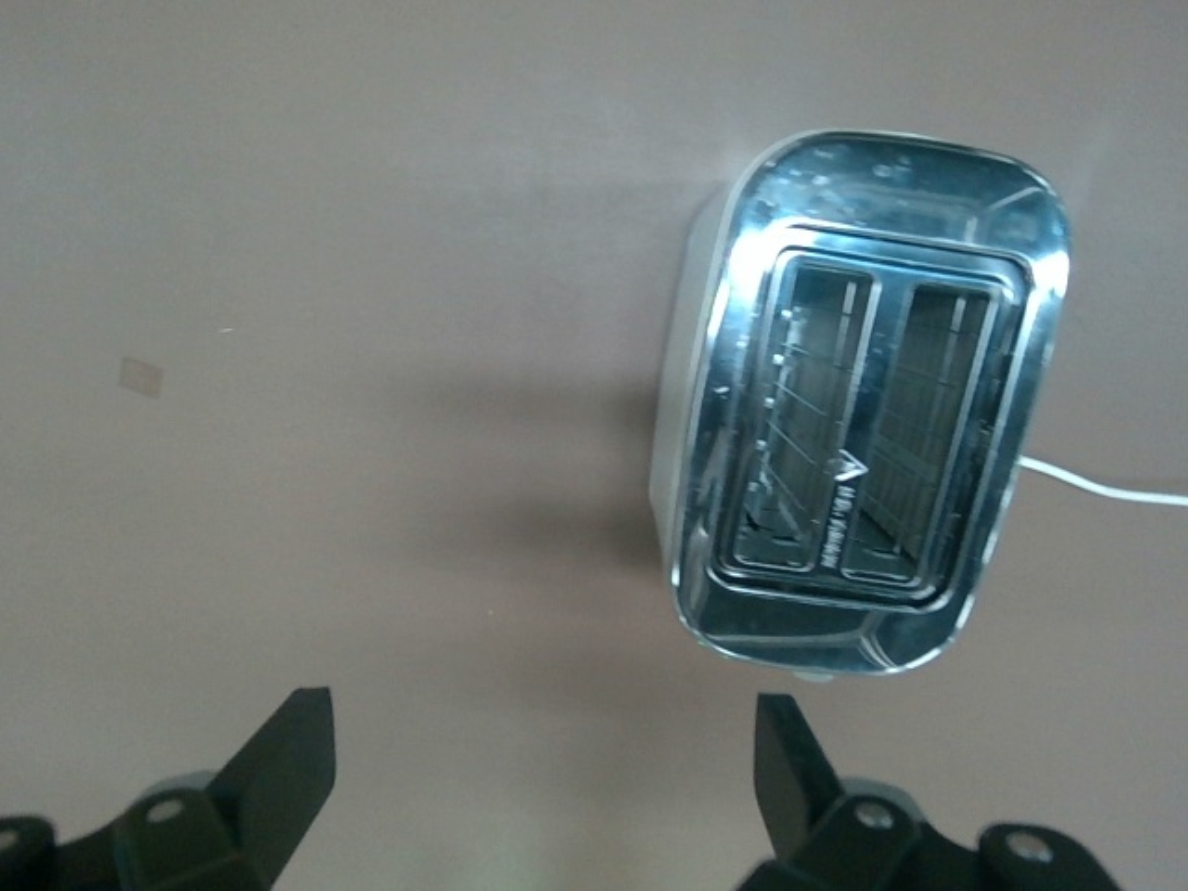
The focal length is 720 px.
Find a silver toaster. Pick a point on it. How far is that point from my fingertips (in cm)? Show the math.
Where the fingertips would meet: pixel (551, 709), depth ≈ 16.4 cm
Silver toaster: pixel (864, 400), depth ≈ 32.2 cm
Ahead = object depth - fingertip depth = 32.2 - 16.4 = 15.8 cm
Right of the fingertips ≈ 13.0 cm
Down from the fingertips ≈ -8.2 cm
Total distance = √(ahead² + right² + down²) = √(15.8² + 13.0² + (-8.2)²) = 22.0 cm
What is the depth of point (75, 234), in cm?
48.7
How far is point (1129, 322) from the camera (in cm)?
48.9
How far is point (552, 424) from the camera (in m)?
0.512
